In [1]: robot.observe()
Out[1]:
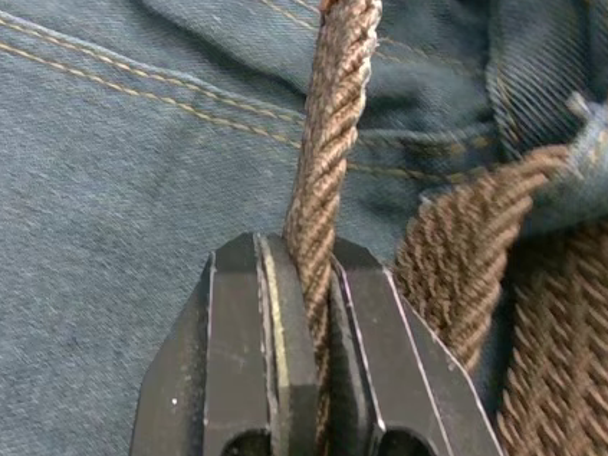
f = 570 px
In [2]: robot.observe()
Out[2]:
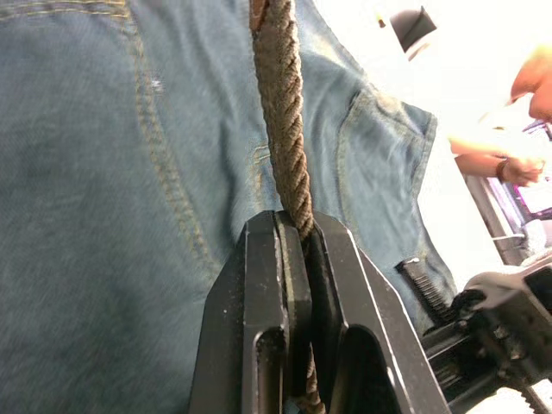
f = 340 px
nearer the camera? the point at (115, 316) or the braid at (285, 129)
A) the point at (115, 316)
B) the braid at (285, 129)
B)
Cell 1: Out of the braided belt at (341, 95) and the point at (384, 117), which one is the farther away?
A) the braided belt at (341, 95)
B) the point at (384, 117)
B)
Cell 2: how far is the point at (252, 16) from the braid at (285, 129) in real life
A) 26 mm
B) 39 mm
A)
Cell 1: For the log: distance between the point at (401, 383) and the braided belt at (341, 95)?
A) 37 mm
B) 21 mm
A)
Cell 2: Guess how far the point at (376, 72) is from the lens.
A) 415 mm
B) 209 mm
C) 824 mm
A)
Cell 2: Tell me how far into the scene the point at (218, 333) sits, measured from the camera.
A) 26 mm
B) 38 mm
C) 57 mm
C)
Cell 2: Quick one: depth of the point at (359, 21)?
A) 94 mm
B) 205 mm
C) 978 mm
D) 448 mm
D)
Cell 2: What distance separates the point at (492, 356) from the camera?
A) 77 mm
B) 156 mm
B)
